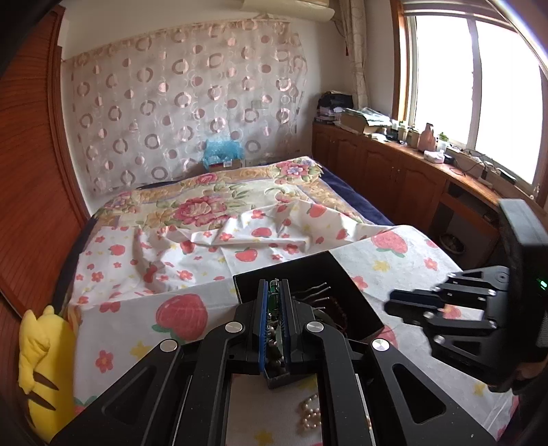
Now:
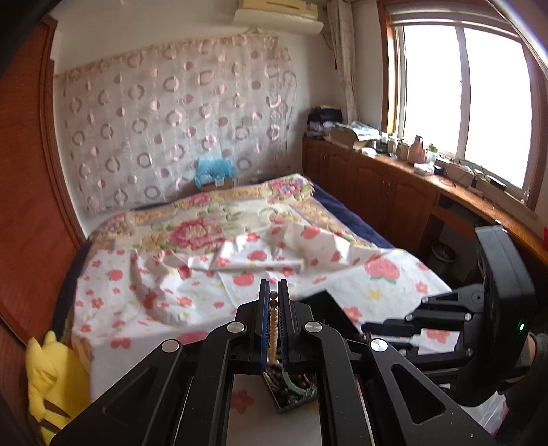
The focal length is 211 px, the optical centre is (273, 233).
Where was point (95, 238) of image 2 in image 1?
[99, 216]
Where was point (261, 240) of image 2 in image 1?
[266, 217]
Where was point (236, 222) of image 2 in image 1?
[242, 200]
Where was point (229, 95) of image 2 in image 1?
[239, 78]
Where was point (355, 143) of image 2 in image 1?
[365, 129]
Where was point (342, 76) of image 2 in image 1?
[353, 62]
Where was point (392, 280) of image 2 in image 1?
[400, 253]
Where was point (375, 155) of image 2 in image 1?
[385, 141]
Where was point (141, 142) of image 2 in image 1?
[149, 123]
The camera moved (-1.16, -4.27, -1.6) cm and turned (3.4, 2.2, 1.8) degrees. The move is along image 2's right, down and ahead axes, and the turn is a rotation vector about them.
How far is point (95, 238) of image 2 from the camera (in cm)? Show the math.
Same point in image 1: (99, 216)
Lens distortion: too large to triangulate
Depth ~ 84.6 cm
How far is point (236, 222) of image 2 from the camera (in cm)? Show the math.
Same point in image 1: (242, 200)
Lens distortion: small
Without the rotation = (242, 200) rotated by (-3.4, -2.2, -1.8) degrees = (233, 214)
Shift in y = 214 - 222 = -8 px, too small to triangulate
Depth ~ 107.4 cm
